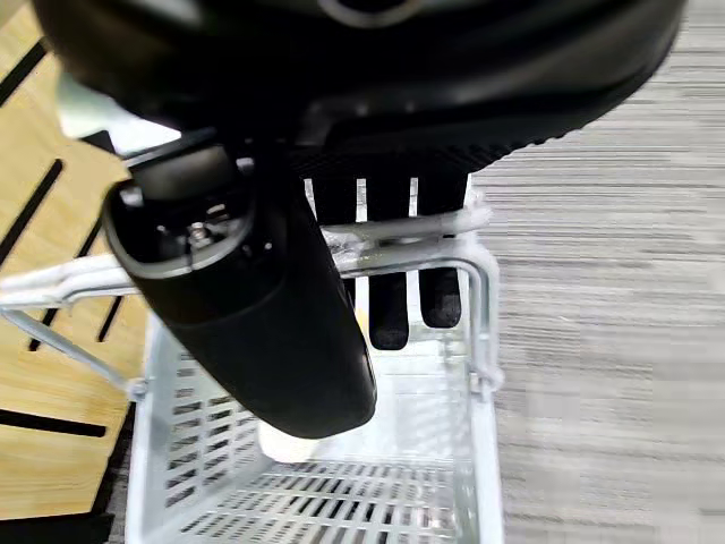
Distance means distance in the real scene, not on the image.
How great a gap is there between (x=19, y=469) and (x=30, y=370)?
0.12m

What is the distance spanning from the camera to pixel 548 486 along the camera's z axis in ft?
1.64

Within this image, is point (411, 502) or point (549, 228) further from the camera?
point (549, 228)

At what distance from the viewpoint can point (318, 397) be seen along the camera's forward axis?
0.257ft

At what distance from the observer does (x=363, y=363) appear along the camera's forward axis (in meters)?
0.08

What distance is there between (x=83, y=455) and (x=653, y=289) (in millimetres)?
954

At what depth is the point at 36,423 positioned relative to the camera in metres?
0.42

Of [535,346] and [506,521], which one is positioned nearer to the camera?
[506,521]

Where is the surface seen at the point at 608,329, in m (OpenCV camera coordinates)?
(0.427, 0.079, 0.590)

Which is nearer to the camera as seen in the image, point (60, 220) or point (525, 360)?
point (60, 220)

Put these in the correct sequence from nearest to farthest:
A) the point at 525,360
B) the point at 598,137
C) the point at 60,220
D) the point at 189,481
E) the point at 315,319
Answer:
the point at 315,319 → the point at 189,481 → the point at 60,220 → the point at 525,360 → the point at 598,137

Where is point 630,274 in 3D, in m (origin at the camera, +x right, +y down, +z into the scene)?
(0.497, -0.015, 0.632)

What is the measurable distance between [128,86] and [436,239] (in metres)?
0.08

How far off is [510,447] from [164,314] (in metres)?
0.59

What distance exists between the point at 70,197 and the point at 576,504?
2.685 feet

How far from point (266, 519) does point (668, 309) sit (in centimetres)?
70.2

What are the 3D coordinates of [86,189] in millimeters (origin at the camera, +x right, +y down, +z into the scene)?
(-386, -131, 481)

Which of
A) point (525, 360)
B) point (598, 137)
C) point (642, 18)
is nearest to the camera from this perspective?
point (642, 18)

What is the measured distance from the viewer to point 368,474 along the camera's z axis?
0.35 m

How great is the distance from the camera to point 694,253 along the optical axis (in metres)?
0.63

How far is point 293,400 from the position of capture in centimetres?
7.6

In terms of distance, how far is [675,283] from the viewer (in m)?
0.61

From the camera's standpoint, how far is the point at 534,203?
0.73m
